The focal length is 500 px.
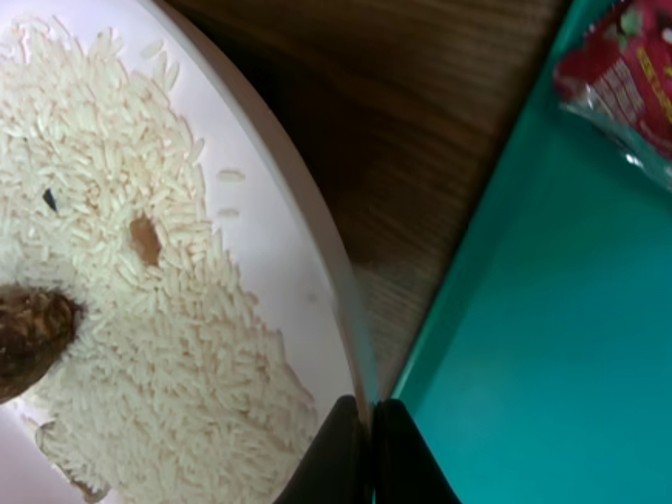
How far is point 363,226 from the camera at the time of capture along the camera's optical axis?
223 millimetres

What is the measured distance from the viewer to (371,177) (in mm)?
215

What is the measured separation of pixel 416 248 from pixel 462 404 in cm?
7.6

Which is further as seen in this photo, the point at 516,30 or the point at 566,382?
the point at 566,382

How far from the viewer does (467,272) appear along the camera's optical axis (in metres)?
0.207

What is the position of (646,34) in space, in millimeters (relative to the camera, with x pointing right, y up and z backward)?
(94, 66, -143)

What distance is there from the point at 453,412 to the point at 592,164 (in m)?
0.125

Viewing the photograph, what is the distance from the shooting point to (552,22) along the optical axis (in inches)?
6.72

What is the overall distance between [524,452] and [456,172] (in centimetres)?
12.9

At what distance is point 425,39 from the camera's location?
7.44 inches

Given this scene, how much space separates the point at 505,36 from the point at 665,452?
179 mm

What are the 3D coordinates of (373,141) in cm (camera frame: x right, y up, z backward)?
(1.6, 4.6, -20.9)

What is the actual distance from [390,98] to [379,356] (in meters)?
0.119

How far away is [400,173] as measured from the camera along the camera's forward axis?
209 millimetres

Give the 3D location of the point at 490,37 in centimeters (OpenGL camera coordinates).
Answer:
(5.7, 7.9, -18.0)

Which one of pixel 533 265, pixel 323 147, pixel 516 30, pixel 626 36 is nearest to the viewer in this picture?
pixel 626 36

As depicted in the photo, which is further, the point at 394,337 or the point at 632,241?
the point at 394,337

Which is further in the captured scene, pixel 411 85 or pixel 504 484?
pixel 504 484

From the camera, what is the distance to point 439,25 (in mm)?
185

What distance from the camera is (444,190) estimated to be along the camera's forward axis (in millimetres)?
204

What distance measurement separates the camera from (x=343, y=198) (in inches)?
8.77

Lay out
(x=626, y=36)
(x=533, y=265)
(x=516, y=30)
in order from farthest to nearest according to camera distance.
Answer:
(x=533, y=265)
(x=516, y=30)
(x=626, y=36)

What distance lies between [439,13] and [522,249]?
3.79 inches
